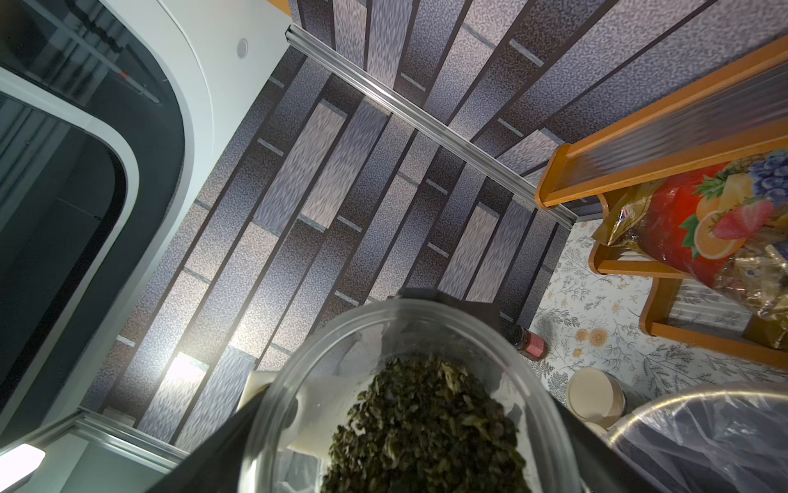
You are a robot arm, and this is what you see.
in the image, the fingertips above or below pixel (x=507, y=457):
Above.
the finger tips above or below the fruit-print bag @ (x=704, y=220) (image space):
Below.
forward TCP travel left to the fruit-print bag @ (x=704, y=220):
220 mm.
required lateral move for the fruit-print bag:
Right.
